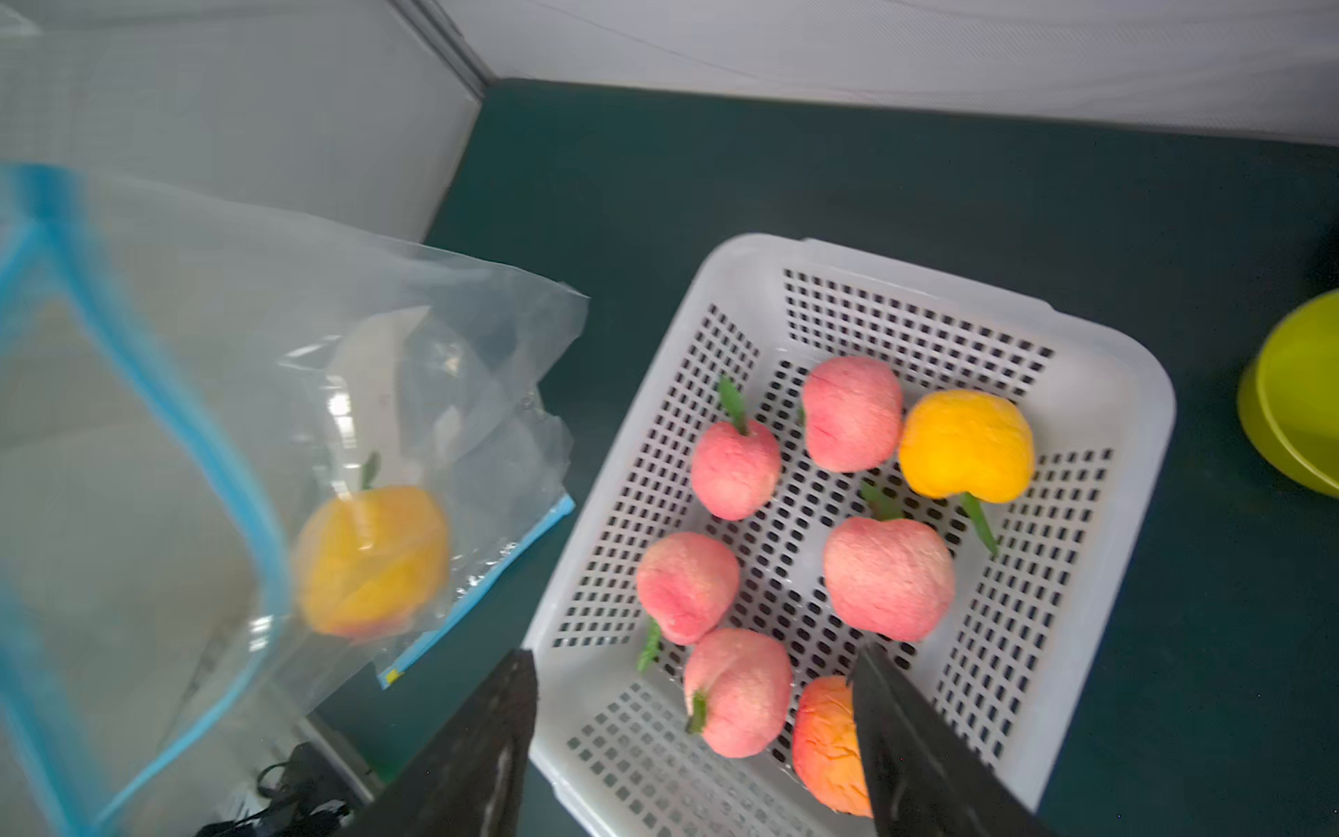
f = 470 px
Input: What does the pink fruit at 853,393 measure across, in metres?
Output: 0.061 metres
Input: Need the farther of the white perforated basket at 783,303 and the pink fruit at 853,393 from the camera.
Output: The white perforated basket
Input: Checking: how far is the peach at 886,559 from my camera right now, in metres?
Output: 0.273 metres
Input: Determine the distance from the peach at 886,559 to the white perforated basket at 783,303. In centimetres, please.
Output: 17.6 centimetres
